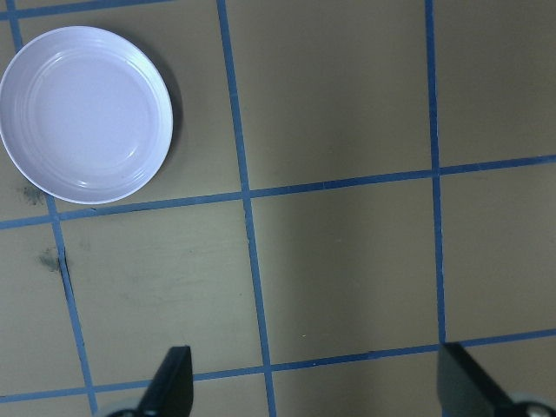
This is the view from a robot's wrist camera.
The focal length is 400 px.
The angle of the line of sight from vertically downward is 10°.
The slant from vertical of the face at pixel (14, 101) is 51°.
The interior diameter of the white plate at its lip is 0.188 m.
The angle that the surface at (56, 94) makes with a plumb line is 87°.
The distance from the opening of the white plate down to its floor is 0.020 m.
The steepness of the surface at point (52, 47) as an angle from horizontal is 41°.
